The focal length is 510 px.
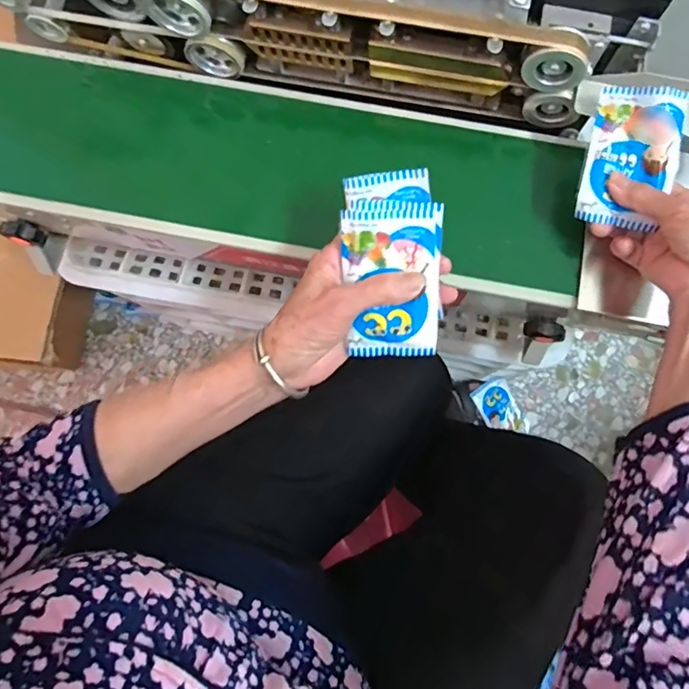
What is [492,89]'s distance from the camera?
0.397 metres

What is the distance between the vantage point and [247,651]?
12.11 inches

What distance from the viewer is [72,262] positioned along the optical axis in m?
0.592

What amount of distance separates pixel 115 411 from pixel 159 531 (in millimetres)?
108

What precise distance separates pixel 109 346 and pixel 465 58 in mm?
753

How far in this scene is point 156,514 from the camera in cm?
42.2

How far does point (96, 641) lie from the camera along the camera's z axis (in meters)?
0.257

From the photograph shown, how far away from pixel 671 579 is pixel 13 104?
3.514 ft

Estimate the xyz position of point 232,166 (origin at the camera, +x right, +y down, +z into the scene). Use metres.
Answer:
(-0.253, -0.415, 1.149)

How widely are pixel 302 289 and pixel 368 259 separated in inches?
1.93

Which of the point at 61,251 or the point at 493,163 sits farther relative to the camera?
the point at 61,251

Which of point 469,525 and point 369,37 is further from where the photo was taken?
point 469,525

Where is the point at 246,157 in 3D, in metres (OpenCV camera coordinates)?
(-0.221, -0.435, 1.142)

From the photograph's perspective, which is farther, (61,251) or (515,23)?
(61,251)

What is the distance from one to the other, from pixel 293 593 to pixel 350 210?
27.2 cm

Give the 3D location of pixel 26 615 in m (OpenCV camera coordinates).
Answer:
(-0.142, 0.119, 0.265)

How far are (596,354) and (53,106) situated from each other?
1.037 meters

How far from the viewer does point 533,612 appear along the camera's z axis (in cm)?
36.7

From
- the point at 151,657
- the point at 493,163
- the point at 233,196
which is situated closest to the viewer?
the point at 151,657

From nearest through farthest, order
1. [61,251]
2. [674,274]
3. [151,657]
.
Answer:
[151,657] → [674,274] → [61,251]

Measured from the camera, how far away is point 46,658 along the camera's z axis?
0.795 feet

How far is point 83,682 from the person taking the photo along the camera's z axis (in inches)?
9.41

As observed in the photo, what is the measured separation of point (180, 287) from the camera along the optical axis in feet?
1.916
